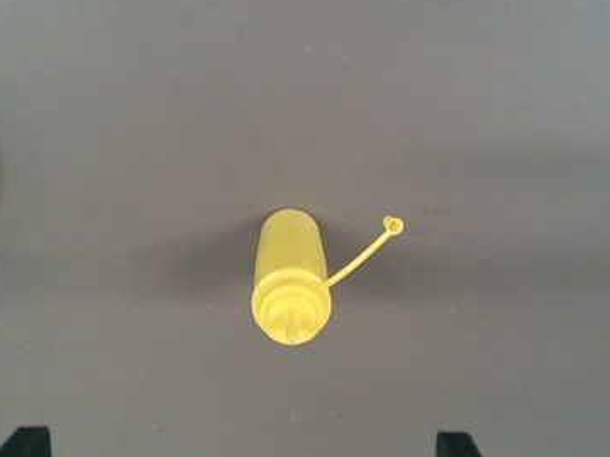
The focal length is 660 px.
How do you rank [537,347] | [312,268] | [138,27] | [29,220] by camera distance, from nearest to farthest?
1. [312,268]
2. [138,27]
3. [29,220]
4. [537,347]

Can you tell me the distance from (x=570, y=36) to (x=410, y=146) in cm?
14.3

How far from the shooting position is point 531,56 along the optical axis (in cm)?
49.0

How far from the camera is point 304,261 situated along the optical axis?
403mm

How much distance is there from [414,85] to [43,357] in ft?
1.234

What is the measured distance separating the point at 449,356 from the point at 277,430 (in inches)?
6.42

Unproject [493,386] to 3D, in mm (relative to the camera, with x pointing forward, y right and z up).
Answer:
(573, 163, -137)

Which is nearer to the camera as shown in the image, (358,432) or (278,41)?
(278,41)

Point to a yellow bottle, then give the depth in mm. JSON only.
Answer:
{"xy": [292, 280], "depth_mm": 385}

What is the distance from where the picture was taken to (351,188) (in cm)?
51.4

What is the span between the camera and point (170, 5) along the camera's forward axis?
469 millimetres

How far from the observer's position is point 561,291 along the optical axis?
1.802 feet

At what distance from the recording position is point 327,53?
0.484 meters

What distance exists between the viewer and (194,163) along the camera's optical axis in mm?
504

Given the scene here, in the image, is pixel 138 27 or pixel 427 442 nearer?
pixel 138 27

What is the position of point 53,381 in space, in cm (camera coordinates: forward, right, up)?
(55.5, -21.4, -13.0)

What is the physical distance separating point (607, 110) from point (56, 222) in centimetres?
43.8

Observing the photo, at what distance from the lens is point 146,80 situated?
0.484 meters
